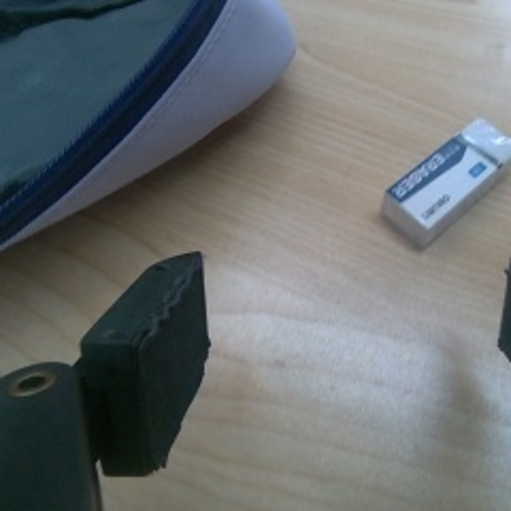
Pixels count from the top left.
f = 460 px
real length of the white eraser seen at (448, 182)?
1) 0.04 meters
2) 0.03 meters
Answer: 1
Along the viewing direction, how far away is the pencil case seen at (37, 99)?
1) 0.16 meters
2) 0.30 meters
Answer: 1
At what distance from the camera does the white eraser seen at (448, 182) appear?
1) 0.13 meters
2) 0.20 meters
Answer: 1
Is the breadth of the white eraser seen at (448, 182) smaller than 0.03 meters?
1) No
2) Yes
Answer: 2
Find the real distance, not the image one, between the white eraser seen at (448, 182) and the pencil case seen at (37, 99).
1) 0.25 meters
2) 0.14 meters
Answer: 2
